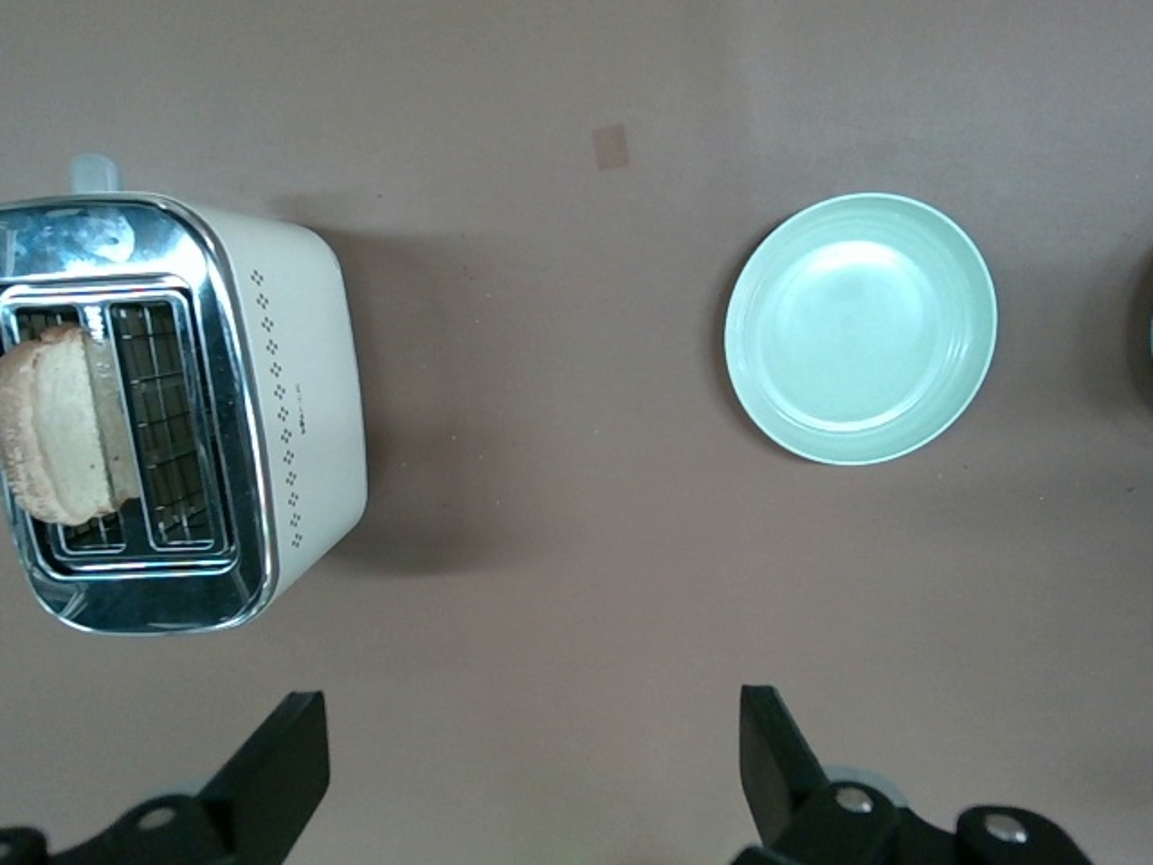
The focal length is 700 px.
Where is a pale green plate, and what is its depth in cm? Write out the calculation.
Pixel: (862, 307)
Opposite edges: (726, 328), (995, 328)
Size in pixels = 995 - 726 = 269 px
Real size ~ 19.8 cm
Depth = focal length * real size / size in pixels = 700 * 19.8 / 269 = 51.5 cm
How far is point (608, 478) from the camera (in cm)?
56.3
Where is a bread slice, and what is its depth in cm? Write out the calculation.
Pixel: (69, 473)
Opposite edges: (39, 340), (83, 521)
Size in pixels = sqrt((83 - 39)**2 + (521 - 340)**2) = 186 px
Real size ~ 9.4 cm
Depth = focal length * real size / size in pixels = 700 * 9.4 / 186 = 35.4 cm
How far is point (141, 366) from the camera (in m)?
0.386
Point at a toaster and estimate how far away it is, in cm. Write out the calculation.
Pixel: (218, 307)
Opposite edges: (178, 201), (188, 631)
Size in pixels = sqrt((188 - 178)**2 + (631 - 201)**2) = 430 px
Real size ~ 23.9 cm
Depth = focal length * real size / size in pixels = 700 * 23.9 / 430 = 38.9 cm
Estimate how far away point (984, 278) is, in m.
0.502
